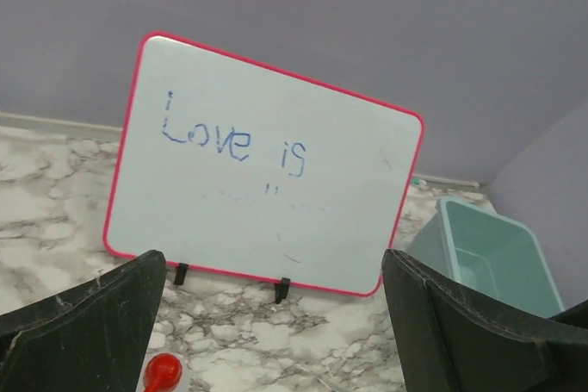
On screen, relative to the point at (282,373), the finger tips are higher.
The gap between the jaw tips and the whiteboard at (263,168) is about 38.9 centimeters.
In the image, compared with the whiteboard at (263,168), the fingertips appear lower.
